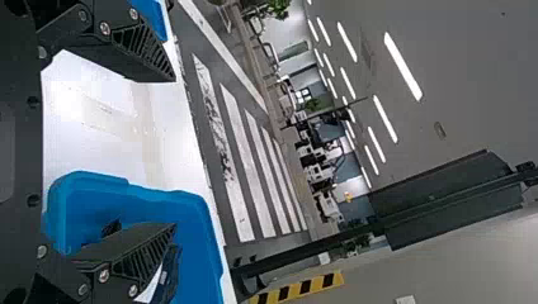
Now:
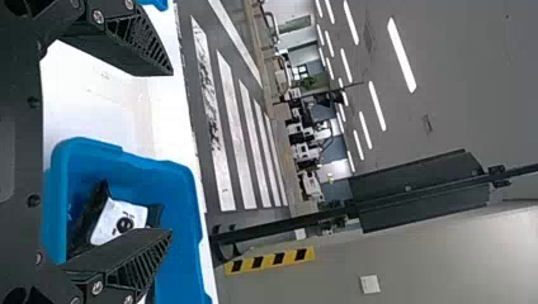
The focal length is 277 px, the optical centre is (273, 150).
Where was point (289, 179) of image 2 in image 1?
[306, 202]
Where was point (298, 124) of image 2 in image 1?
[308, 146]
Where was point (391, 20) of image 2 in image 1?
[387, 35]
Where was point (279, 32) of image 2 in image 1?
[279, 60]
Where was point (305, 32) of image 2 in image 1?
[303, 57]
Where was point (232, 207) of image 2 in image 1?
[251, 237]
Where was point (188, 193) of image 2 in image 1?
[203, 224]
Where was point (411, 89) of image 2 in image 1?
[417, 97]
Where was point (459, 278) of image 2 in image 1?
[507, 290]
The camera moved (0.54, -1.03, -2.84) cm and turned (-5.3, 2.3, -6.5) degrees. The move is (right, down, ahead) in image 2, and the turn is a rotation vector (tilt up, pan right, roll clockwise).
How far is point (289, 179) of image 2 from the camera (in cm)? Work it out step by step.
Same point in image 1: (306, 202)
Lens distortion: small
Without the rotation = (306, 202) rotated by (5.3, -2.3, 6.5) degrees = (290, 178)
Parallax in x = 290 - 289 = 1 px, too small to triangulate
Depth ~ 744.3 cm
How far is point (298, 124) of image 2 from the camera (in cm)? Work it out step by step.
Same point in image 1: (308, 146)
Lens distortion: small
Without the rotation = (308, 146) rotated by (5.3, -2.3, 6.5) degrees = (299, 124)
Parallax in x = 299 - 298 = 1 px, too small to triangulate
Depth ~ 871.2 cm
